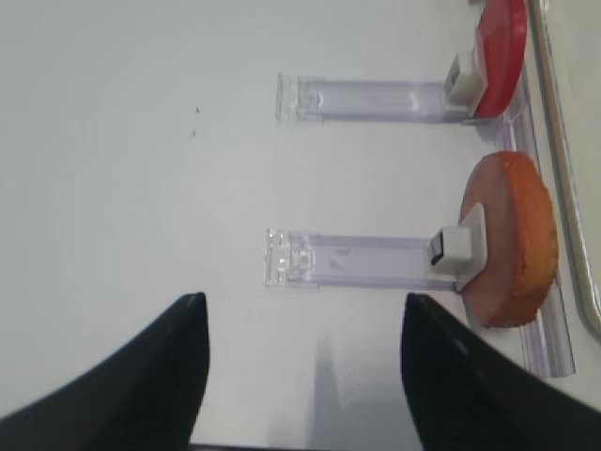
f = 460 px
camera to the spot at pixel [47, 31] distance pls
I'd estimate 38.9 cm.

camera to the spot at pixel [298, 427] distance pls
I'd estimate 26.7 cm.

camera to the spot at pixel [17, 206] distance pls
I'd estimate 33.1 cm.

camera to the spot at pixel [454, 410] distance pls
I'd estimate 8.4 cm.

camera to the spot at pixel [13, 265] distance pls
I'd estimate 31.4 cm.

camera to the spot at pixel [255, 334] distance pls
I'd estimate 28.8 cm.

